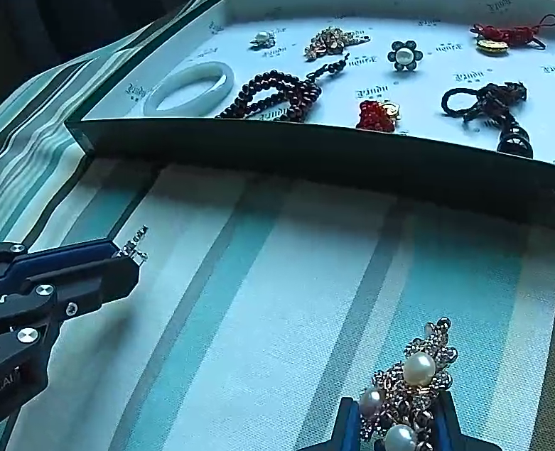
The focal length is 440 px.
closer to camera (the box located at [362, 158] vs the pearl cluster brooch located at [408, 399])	pearl cluster brooch
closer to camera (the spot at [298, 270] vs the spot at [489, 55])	spot at [298, 270]
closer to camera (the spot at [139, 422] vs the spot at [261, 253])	spot at [139, 422]
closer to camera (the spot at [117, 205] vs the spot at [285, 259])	spot at [285, 259]
